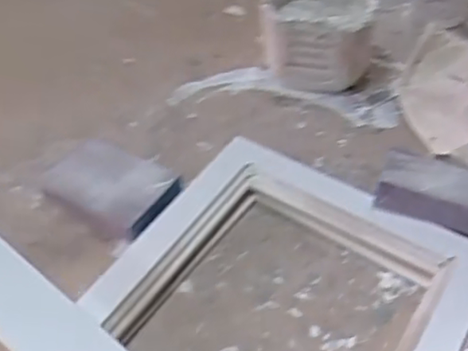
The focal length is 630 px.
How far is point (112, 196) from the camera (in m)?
0.530
